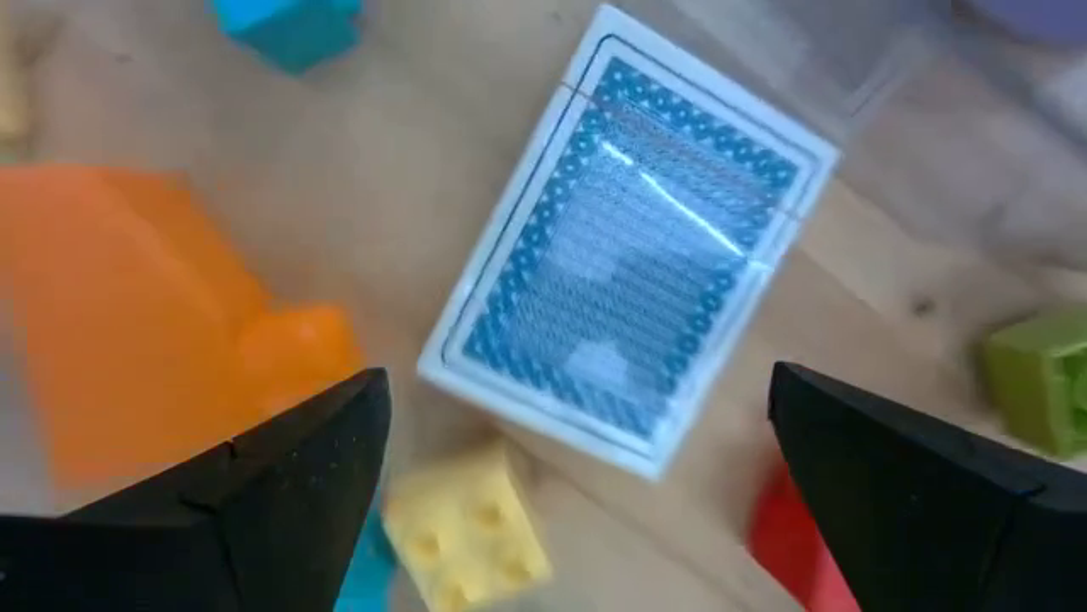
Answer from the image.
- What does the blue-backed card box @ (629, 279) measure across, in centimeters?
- 6.8 cm.
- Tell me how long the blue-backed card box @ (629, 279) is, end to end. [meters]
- 0.096 m.
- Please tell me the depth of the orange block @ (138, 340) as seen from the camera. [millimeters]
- 111 mm.
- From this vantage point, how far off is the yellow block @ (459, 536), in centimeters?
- 13.5 cm.
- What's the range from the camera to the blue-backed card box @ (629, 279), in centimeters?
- 13.5 cm.
